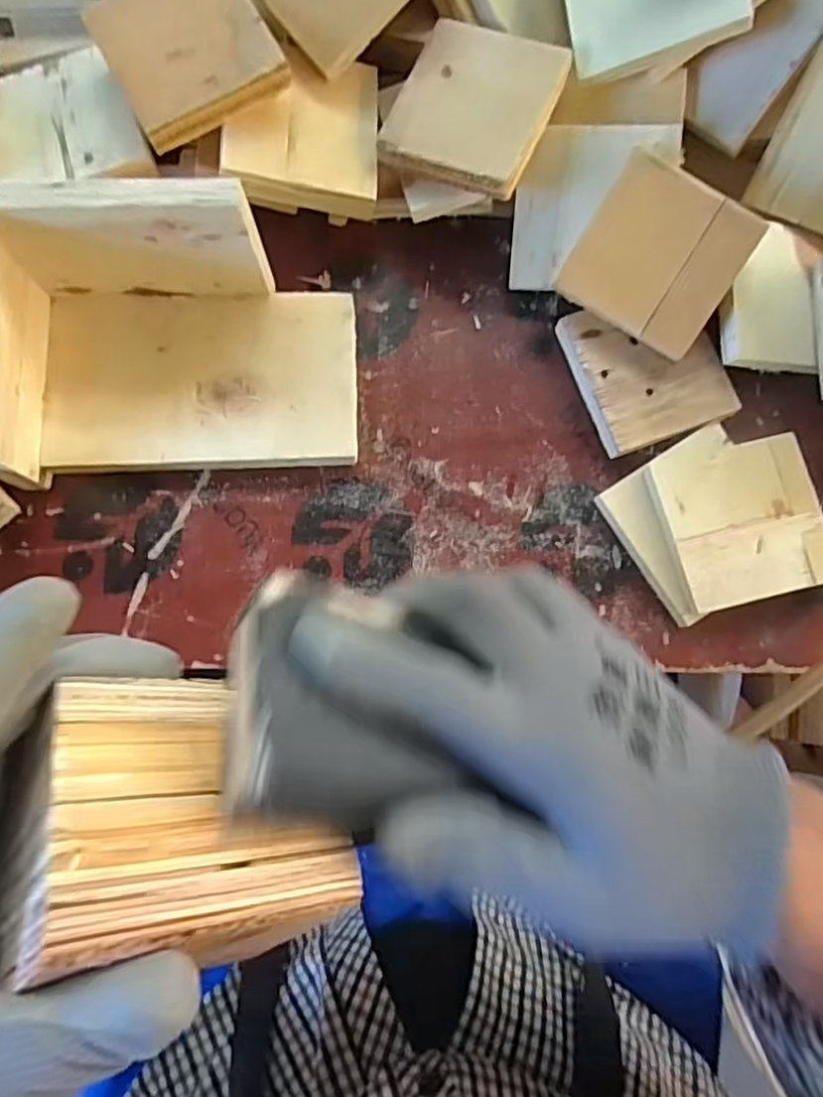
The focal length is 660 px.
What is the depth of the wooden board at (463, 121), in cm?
37.5
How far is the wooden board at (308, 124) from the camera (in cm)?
38.0
